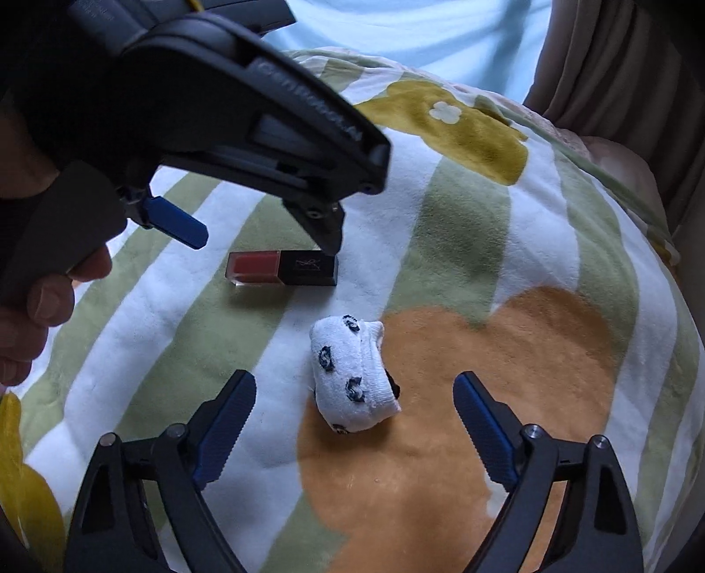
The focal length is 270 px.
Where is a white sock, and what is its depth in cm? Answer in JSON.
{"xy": [353, 390], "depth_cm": 13.1}
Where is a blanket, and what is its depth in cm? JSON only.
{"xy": [500, 257], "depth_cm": 17.7}
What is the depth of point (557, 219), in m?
0.181
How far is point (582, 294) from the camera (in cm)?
15.0
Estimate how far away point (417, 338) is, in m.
0.173
